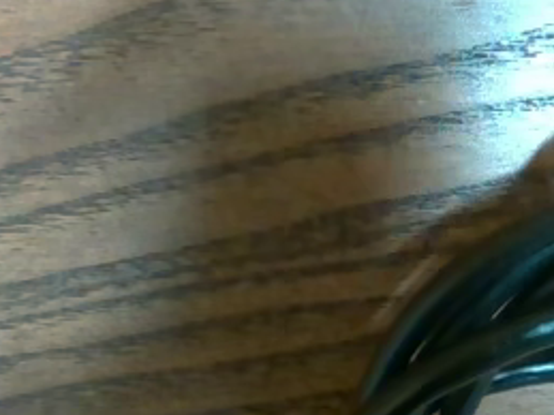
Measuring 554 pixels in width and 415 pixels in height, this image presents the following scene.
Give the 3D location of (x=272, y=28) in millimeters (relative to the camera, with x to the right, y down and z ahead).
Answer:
(0, -23, 91)

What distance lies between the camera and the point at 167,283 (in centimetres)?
9.6

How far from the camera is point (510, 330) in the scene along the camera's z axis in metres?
0.081

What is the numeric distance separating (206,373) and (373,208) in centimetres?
3.2

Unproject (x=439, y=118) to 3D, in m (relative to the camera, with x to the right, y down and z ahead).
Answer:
(0.021, -0.011, 0.089)

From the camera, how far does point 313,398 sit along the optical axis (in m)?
0.094

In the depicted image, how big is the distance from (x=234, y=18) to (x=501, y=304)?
50mm

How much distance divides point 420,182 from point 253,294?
0.027 meters

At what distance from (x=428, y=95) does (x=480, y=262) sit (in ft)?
0.074

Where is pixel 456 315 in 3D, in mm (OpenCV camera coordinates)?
(22, 13, 84)

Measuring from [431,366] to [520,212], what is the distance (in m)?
0.023

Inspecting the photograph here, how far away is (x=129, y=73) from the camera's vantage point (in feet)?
0.309

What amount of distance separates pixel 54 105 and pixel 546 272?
0.067 m

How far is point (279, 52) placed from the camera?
0.091 m

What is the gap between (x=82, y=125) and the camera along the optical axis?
3.76 inches

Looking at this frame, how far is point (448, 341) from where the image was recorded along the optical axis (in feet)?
0.279

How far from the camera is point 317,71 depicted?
0.297ft

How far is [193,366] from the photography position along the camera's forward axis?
0.096 metres
